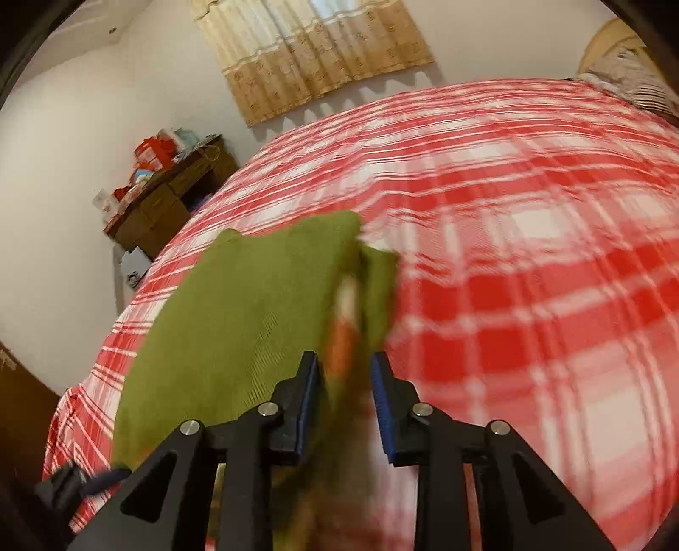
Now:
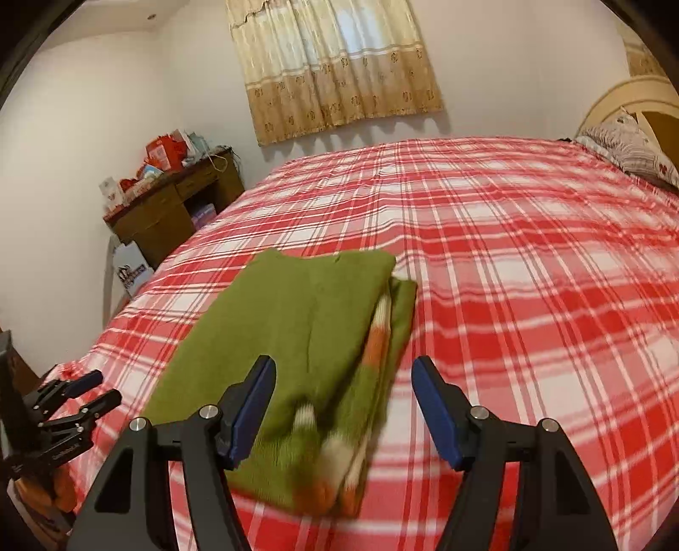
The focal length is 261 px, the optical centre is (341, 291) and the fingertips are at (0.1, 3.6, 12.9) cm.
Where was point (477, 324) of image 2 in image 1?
[492, 310]
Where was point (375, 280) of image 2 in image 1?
[334, 247]
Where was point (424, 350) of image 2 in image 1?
[410, 353]
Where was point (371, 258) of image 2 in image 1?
[331, 221]
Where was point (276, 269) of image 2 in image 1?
[229, 253]
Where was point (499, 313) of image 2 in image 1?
[525, 288]
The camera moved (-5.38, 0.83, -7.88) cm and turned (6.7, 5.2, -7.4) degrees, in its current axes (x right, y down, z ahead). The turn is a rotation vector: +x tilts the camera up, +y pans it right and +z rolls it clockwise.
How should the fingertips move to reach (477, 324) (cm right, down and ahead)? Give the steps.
Match in image 1: (492, 310)
Lens distortion: noticeable, but triangulation still works here
Without the rotation = (492, 310) rotated by (-6.7, -5.2, 7.4) degrees = (459, 357)
Shift in y = 357 - 324 = 33 px
Pixels from centre = 357 - 291 = 66 px
Depth = (focal length * move down - pixels from centre * move ahead) / shift = (261 * 0.83 - 66 * (-7.88)) / 33 = (216.63 - (-520.08)) / 33 = 736.71 / 33 = 22.3 cm
Right of the camera: about 12.9 cm
Down from the camera: about 3.2 cm
From the fingertips = (right, down, depth) - fingertips = (12.9, 3.2, 22.3) - (0.1, 3.6, 12.9) = (12.8, -0.4, 9.4) cm
Between the fingers? no
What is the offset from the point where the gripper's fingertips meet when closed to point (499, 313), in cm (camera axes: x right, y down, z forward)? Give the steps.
Match in image 1: (525, 288)
Lens distortion: noticeable, but triangulation still works here
Without the rotation = (525, 288) rotated by (-6.7, -5.2, 7.4) degrees = (490, 339)
Shift in y = 339 - 313 = 26 px
Pixels from centre = 339 - 291 = 48 px
Depth = (focal length * move down - pixels from centre * move ahead) / shift = (261 * 0.83 - 48 * (-7.88)) / 26 = (216.63 - (-378.24)) / 26 = 594.87 / 26 = 22.9 cm
Right of the camera: about 16.0 cm
Down from the camera: about 2.2 cm
From the fingertips = (right, down, depth) - fingertips = (16.0, 2.2, 22.9) - (0.1, 3.6, 12.9) = (15.9, -1.4, 10.0) cm
Between the fingers? no
